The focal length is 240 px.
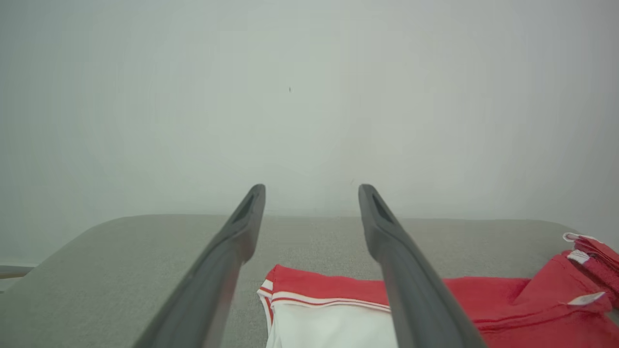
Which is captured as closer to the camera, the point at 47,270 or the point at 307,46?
the point at 47,270

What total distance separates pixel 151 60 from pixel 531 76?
0.917 m

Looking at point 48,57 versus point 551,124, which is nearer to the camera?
point 48,57

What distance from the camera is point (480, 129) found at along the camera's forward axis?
2.002 ft

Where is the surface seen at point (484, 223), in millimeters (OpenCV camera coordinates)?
(379, 120, 494)

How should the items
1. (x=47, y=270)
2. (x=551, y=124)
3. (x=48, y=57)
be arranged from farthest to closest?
(x=551, y=124), (x=48, y=57), (x=47, y=270)

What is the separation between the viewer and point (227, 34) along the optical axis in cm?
49.4

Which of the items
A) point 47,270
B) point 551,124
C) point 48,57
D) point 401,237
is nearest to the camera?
point 401,237

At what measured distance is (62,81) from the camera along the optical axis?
490 mm

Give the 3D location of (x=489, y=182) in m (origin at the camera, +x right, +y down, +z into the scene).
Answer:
(0.522, 0.044, 0.661)

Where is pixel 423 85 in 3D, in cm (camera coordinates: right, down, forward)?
(28.1, -19.9, 56.3)

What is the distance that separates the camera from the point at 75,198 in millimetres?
572

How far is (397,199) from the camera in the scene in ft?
2.135

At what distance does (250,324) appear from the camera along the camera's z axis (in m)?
0.240

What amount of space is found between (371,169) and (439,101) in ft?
0.781

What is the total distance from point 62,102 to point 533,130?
1.185 metres

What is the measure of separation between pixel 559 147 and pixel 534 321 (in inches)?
26.42

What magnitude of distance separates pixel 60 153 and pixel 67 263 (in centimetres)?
37.5

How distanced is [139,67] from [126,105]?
9.0cm

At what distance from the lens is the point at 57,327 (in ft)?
0.731

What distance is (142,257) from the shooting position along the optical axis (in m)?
0.326

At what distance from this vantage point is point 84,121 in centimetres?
52.1
